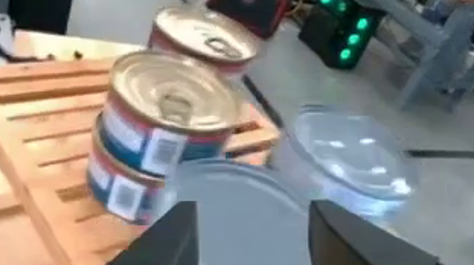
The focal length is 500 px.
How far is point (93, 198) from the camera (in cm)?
33.0
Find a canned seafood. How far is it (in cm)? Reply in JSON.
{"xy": [342, 160], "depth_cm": 28.4}
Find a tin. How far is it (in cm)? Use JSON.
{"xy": [172, 108], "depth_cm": 29.5}
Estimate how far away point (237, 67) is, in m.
0.384
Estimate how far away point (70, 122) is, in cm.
38.6
